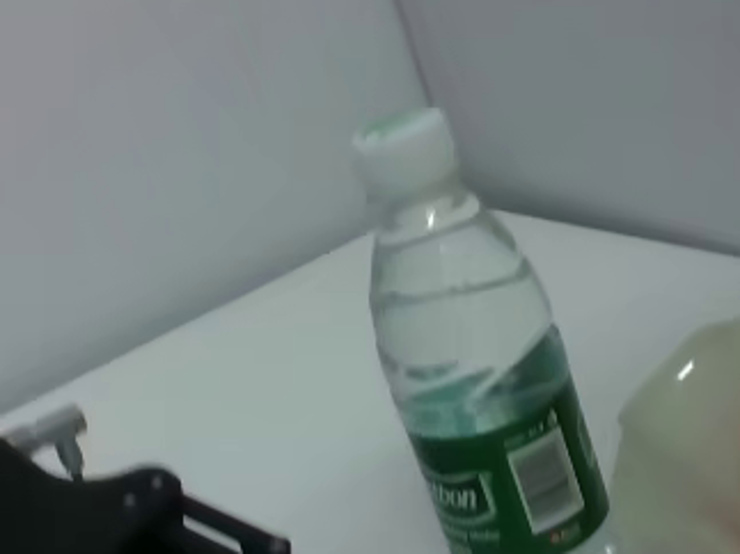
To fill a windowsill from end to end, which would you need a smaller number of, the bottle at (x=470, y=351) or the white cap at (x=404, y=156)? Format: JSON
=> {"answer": "the bottle"}
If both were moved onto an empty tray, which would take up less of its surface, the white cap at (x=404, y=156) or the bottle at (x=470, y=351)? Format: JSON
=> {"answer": "the white cap"}
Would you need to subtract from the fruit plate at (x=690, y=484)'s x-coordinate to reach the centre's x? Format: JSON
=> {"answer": "yes"}
